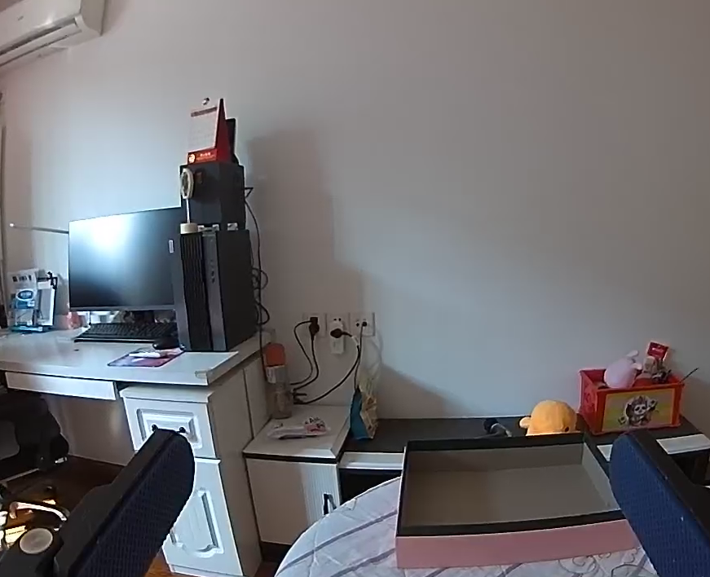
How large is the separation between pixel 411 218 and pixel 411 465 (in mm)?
1107

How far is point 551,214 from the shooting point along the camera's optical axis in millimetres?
1624

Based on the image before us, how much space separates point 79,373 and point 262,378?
0.621m

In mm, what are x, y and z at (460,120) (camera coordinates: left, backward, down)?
(-361, -1647, -585)

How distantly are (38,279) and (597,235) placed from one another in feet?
7.740

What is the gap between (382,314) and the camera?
5.757ft

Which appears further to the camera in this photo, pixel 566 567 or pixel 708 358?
pixel 708 358

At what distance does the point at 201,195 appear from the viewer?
1.524m

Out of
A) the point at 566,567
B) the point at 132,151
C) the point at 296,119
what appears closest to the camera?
the point at 566,567

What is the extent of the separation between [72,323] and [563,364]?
199.9 centimetres

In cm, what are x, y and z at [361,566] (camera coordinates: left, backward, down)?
(-0.2, -51.5, 32.0)

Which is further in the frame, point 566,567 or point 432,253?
point 432,253

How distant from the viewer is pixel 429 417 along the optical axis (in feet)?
5.772

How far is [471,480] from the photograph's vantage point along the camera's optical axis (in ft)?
2.282

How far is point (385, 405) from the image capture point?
1786mm

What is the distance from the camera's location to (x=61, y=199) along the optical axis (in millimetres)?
1967

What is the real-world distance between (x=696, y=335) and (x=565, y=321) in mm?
548

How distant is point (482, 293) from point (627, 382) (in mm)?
587

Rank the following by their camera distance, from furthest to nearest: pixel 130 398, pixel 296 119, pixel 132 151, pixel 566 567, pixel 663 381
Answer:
pixel 132 151 > pixel 296 119 > pixel 663 381 > pixel 130 398 > pixel 566 567

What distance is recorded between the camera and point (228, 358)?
1446mm

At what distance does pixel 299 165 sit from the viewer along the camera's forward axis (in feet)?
5.763

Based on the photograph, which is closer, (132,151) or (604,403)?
(604,403)

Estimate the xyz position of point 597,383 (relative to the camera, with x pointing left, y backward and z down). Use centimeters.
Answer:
(-82.4, -155.8, 32.9)
